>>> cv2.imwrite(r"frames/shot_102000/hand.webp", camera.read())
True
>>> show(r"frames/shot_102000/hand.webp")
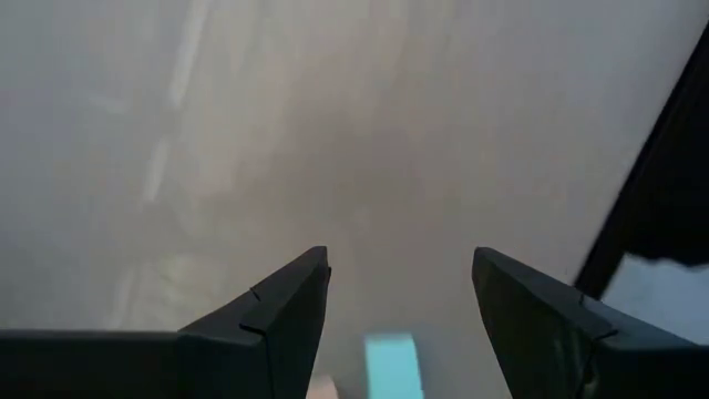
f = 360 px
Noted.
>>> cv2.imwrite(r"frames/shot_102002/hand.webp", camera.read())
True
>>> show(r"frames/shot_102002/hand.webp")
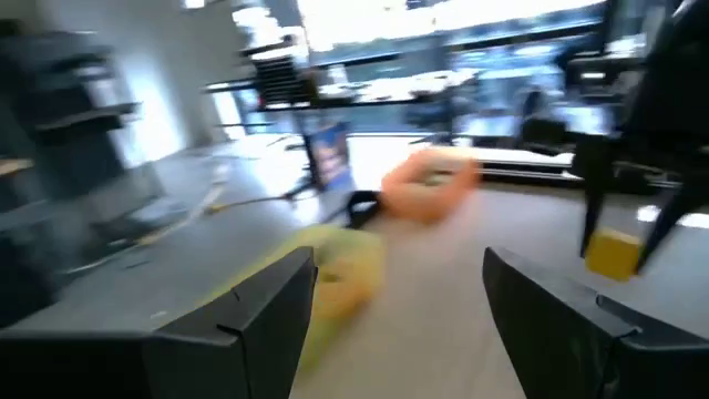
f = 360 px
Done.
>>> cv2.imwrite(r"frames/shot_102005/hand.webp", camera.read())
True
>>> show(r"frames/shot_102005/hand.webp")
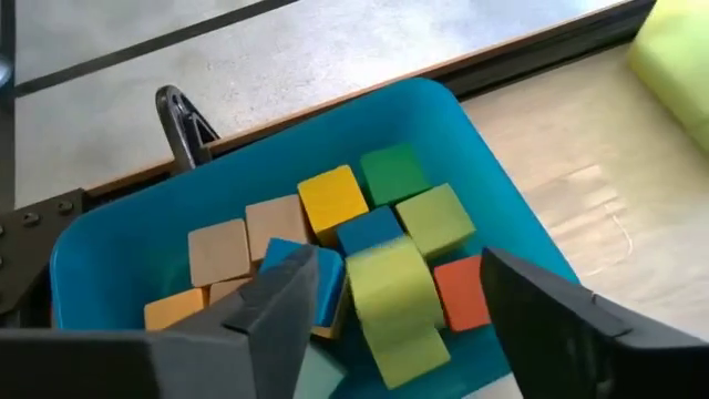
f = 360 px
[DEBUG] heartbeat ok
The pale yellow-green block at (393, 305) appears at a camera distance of 14.4cm.
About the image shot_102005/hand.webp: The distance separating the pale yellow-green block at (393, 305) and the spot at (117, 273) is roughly 13.2cm.
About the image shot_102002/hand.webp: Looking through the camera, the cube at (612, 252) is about 26.8cm away.
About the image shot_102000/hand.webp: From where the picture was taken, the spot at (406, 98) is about 18.7cm away.
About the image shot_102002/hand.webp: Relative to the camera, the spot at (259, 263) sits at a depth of 45.8cm.
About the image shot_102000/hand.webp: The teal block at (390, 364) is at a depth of 20.9cm.
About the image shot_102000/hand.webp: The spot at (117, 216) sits 18.1cm from the camera.
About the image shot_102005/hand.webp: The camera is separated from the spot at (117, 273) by 17.0cm.
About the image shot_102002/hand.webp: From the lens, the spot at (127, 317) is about 194.2cm away.
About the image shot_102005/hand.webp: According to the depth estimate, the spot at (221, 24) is 145.2cm from the camera.
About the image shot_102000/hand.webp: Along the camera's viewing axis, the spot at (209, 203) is 18.6cm out.
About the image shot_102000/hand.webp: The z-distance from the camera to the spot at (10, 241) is 17.7cm.
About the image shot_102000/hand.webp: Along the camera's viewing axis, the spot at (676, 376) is 4.3cm out.
